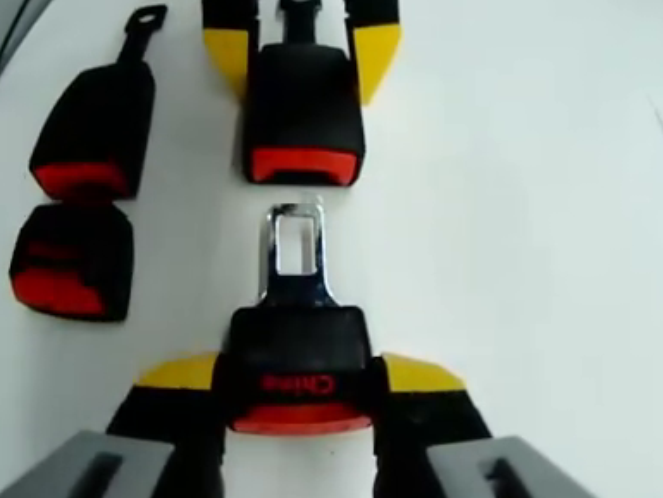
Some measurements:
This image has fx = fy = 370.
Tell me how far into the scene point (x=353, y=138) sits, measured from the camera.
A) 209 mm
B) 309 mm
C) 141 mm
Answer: C
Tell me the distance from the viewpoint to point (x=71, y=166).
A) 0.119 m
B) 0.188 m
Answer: A
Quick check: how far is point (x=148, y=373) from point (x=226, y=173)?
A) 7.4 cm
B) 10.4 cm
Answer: B
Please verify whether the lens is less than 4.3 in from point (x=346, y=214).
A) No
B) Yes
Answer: A
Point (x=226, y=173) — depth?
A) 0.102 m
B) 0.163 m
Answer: B
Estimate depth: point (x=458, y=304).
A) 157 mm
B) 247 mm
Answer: A
